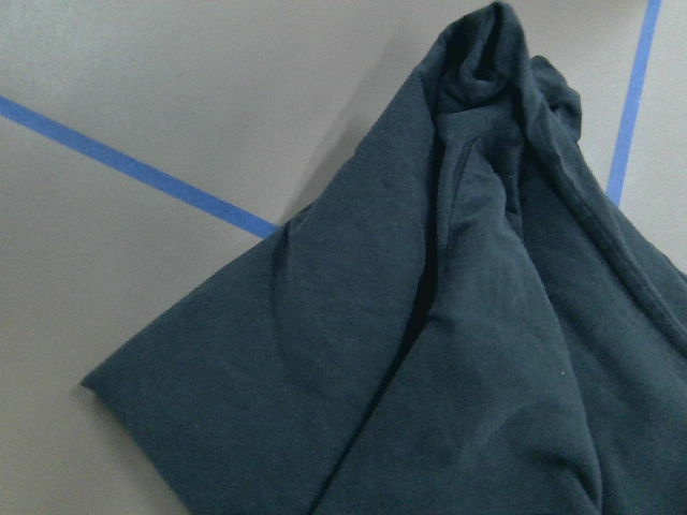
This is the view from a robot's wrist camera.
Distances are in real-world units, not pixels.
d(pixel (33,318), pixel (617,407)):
26.9 cm
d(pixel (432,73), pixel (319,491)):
19.3 cm
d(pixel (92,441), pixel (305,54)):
23.9 cm
